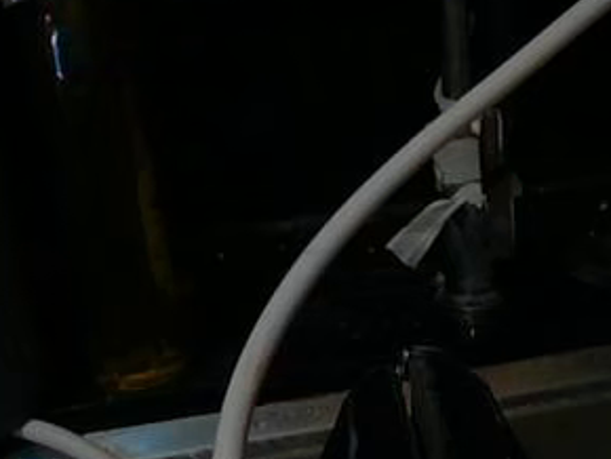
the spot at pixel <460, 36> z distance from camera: 0.448 m.
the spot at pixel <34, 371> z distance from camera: 0.439 m.
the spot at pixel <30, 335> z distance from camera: 0.436 m.
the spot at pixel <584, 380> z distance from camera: 0.449 m.
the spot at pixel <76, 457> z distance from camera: 0.422 m.
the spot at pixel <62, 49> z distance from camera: 0.407 m.
